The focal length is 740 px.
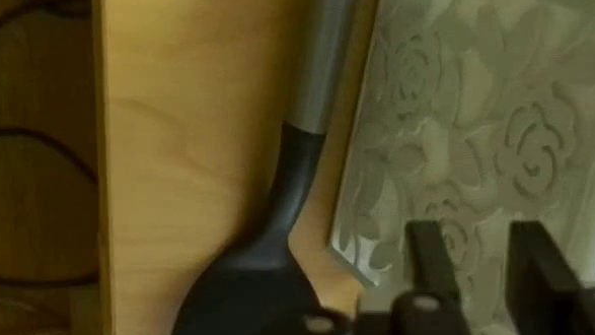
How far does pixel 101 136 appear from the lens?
33.2cm

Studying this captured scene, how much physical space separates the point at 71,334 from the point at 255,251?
2.956ft

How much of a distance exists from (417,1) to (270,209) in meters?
0.116

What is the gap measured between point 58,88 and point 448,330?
999mm

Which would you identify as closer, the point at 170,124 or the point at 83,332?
the point at 170,124

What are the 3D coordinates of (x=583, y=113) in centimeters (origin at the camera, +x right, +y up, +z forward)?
(8.6, 1.6, 21.9)

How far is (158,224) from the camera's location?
1.150 feet

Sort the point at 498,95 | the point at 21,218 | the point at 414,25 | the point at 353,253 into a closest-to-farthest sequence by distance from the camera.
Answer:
1. the point at 498,95
2. the point at 414,25
3. the point at 353,253
4. the point at 21,218

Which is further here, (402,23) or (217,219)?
(217,219)

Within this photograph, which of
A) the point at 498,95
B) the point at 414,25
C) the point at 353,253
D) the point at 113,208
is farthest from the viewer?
the point at 353,253

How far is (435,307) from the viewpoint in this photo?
12.4cm

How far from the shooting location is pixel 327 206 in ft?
1.247

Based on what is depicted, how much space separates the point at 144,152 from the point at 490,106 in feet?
0.510

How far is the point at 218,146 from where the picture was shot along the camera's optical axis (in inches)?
13.61

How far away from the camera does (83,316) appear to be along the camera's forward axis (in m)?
1.145

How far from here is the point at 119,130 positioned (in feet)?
1.074

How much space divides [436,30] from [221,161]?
0.117 meters

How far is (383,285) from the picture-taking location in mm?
342

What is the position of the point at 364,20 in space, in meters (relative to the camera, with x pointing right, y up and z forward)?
(0.032, 0.069, 0.348)

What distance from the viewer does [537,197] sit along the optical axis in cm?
23.9

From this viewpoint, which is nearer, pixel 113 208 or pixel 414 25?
pixel 414 25

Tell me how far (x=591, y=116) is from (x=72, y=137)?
949 millimetres

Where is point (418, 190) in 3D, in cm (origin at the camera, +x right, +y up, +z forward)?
(5.1, -1.0, 30.9)
